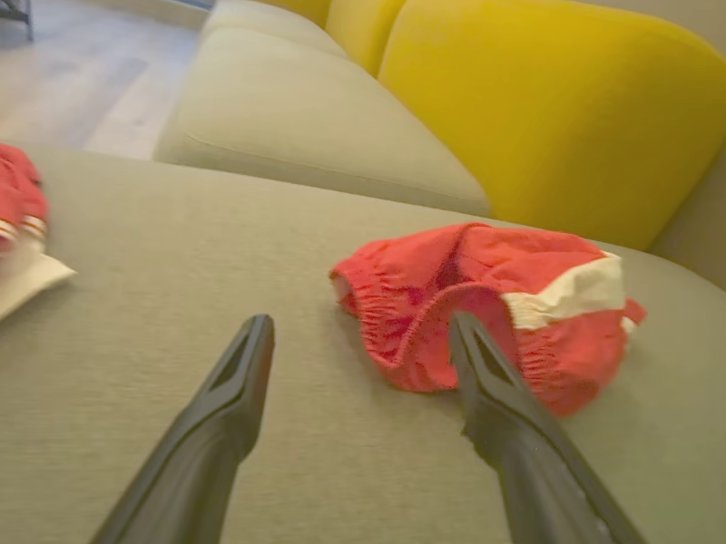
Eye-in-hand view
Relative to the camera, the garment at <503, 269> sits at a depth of 0.267 m.
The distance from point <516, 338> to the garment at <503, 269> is 0.047 m.
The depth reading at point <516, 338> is 0.238 m.
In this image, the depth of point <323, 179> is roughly 0.687 m.
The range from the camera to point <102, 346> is 0.228 m.
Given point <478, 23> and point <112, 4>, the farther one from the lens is point <112, 4>.
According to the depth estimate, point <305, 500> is 0.203 m from the camera.
